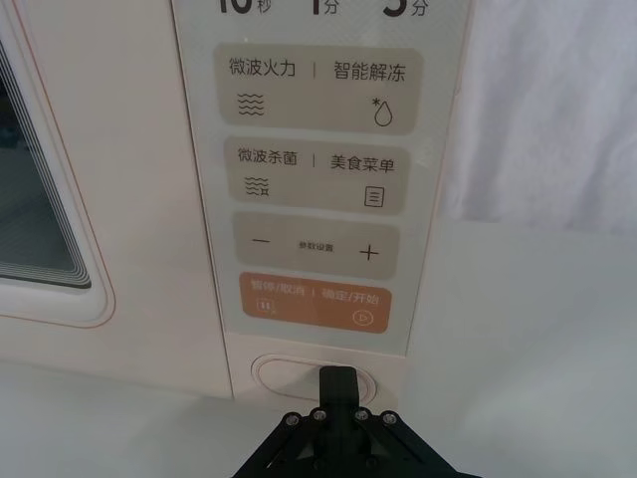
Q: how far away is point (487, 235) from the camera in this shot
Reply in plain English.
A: Point (487, 235) is at a depth of 36.4 cm.
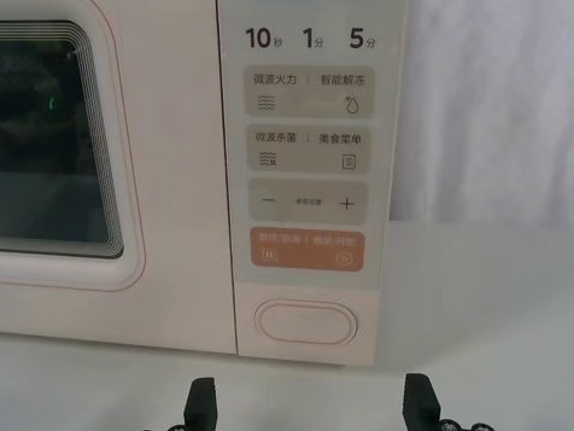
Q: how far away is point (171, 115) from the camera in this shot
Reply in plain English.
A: Point (171, 115) is at a depth of 22.7 cm.
